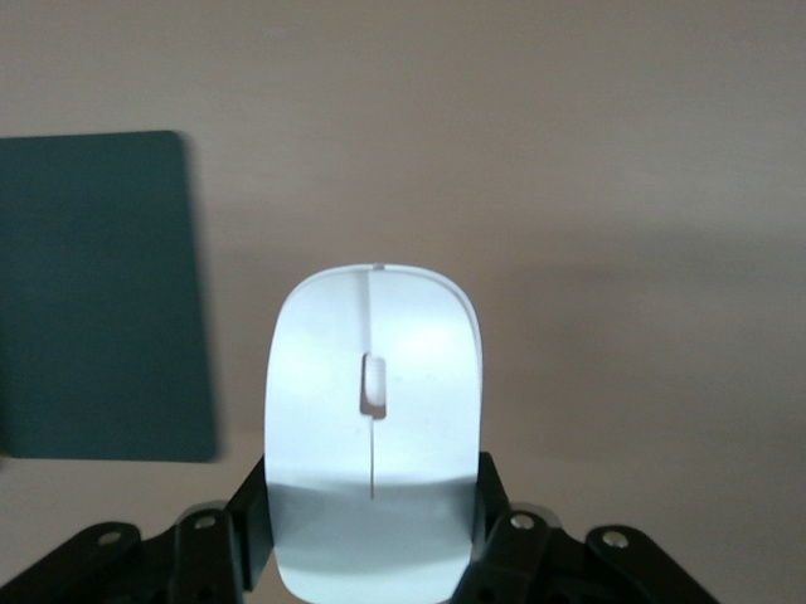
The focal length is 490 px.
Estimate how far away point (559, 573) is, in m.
0.104
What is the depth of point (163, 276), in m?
0.294
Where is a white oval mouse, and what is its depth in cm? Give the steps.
Position in the image: (373, 380)
Edges: (266, 431), (477, 437)
Apparent span = √((477 − 266)² + (437 − 431)²) = 211 px
Actual span ≈ 5.9 cm
Distance from the camera = focal length × actual span / apparent span = 490 × 5.9 / 211 = 13.7 cm
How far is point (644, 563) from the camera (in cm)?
9.8
